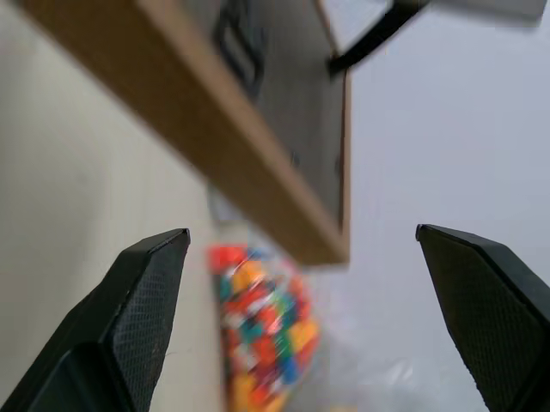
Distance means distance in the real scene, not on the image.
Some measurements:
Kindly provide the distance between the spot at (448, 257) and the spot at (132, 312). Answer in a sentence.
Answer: Measured in 3D, the distance from the spot at (448, 257) to the spot at (132, 312) is 7.6 cm.
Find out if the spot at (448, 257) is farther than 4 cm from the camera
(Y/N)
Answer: Y
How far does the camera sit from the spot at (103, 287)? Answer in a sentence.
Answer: The z-distance from the camera to the spot at (103, 287) is 6.7 cm.
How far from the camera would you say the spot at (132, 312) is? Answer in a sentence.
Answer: In this image, the depth of the spot at (132, 312) is roughly 6.5 cm.
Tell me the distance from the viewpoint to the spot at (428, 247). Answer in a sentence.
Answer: The distance from the camera to the spot at (428, 247) is 9.9 cm.
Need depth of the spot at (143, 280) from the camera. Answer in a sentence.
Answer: In camera coordinates, the spot at (143, 280) has a depth of 7.0 cm.
